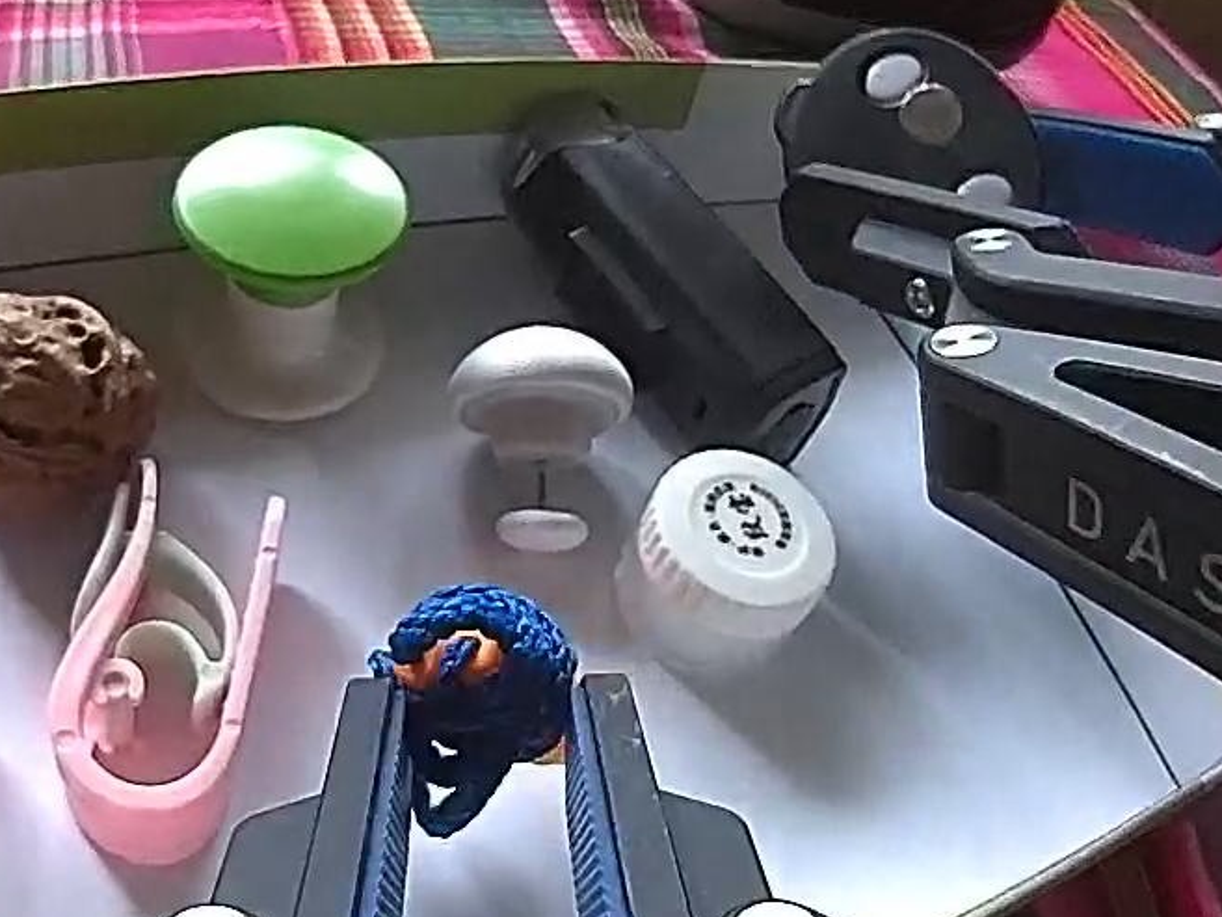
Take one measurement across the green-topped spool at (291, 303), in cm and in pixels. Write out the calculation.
True span ≈ 4.3 cm
Edge pixels: (291, 127), (291, 419)
Apparent span = 419 - 127 = 292 px
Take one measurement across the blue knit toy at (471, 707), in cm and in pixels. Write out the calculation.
True span ≈ 1.9 cm
Edge pixels: (398, 624), (519, 761)
Apparent span = √((519 - 398)² + (761 - 624)²) = 183 px
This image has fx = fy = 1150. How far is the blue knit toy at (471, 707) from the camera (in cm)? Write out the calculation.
Depth = focal length × true span / apparent span = 1150 × 1.9 / 183 = 11.9 cm
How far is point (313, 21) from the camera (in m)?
0.244
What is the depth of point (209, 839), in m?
0.124
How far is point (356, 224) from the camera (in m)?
0.154
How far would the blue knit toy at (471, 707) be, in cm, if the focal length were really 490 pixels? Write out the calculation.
Depth = focal length × true span / apparent span = 490 × 1.9 / 183 = 5.1 cm
